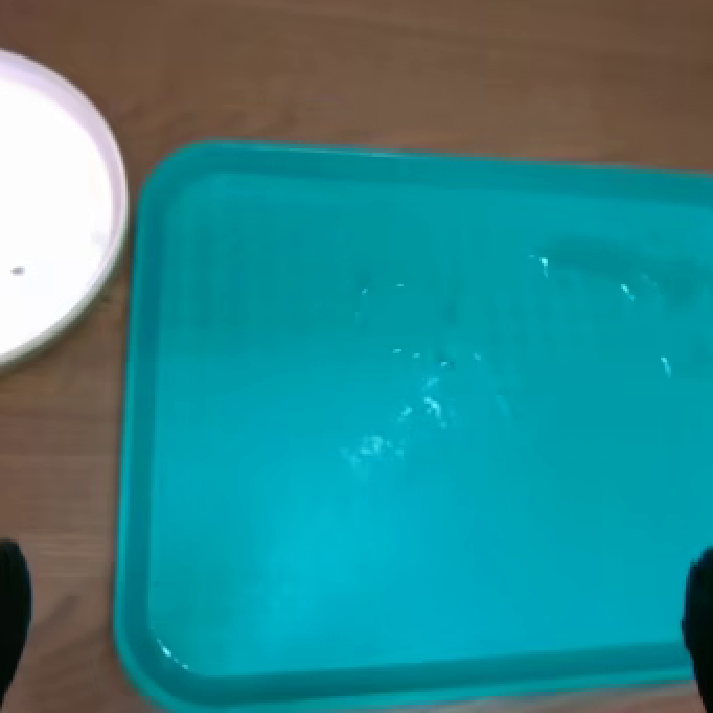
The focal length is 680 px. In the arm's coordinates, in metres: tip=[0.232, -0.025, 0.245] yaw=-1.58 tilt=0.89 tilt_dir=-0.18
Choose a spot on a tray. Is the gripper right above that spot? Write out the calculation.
Tray: pixel (473, 406)
Going straight down, the gripper lands at: (249, 618)
Error right in the picture ≈ 0.117 m
Error up in the picture ≈ 0.113 m
Picture right, in the arm's axes = (cos(yaw), sin(yaw)) = (cos(-1.58), sin(-1.58)) = (-0.009, -1.000)
Picture up, in the arm's axes = (-sin(yaw), cos(yaw)) = (1.000, -0.009)
Move = error right * picture right + error up * picture up = 0.117 * (-0.009, -1.000) + 0.113 * (1.000, -0.009) = (0.112, -0.118) m
New position = tip + move = (0.232, -0.025) + (0.112, -0.118) = (0.344, -0.143) m
Length of the move = sqrt(0.112^2 + (-0.118)^2) = 0.163 m
Lined up (within 0.02 m)? 0.163 >= 0.02, so no
